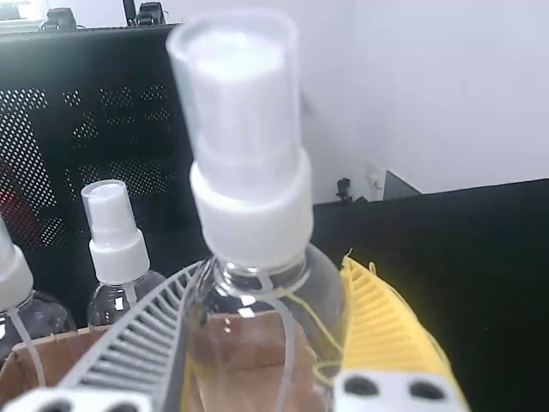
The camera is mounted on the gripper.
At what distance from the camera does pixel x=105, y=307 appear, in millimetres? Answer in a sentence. Pixel x=105, y=307 sits 170 millimetres from the camera.
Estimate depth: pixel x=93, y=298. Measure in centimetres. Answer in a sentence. The estimated depth of pixel x=93, y=298 from the camera is 17 centimetres.
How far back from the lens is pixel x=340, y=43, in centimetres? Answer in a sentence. The distance between the lens and pixel x=340, y=43 is 165 centimetres.
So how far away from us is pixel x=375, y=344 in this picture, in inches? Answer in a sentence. Pixel x=375, y=344 has a depth from the camera of 4 inches.
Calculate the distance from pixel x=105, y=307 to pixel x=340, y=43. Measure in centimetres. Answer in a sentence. The actual distance between pixel x=105, y=307 and pixel x=340, y=43 is close to 168 centimetres.
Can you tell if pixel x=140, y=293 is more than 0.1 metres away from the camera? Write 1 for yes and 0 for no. 1
